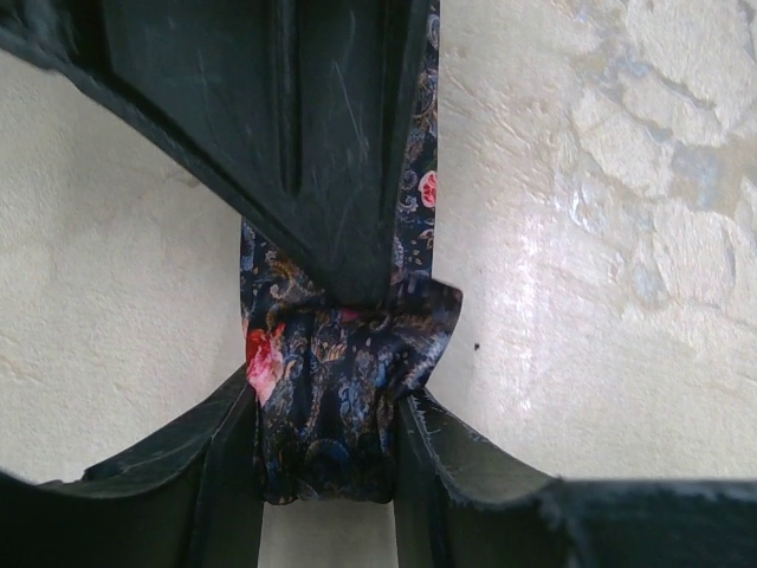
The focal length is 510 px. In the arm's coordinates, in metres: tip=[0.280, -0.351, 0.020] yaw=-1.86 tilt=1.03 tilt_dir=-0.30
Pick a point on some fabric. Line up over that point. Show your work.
Fabric: pixel (338, 360)
Spot straight below the gripper: (332, 370)
Offset right in the image: about 0.003 m
Offset up in the image: about 0.002 m
Image right, in the arm's axes = (cos(yaw), sin(yaw)) = (cos(-1.86), sin(-1.86)) = (-0.285, -0.958)
Image up, in the arm's axes = (-sin(yaw), cos(yaw)) = (0.958, -0.285)
Move = offset right * image right + offset up * image up = 0.003 * (-0.285, -0.958) + 0.002 * (0.958, -0.285) = (0.001, -0.003) m
New position = tip + move = (0.280, -0.351) + (0.001, -0.003) = (0.281, -0.354) m
Distance to move = sqrt(0.001^2 + (-0.003)^2) = 0.003 m
Already lined up (within 0.02 m)? 0.003 < 0.02, so yes
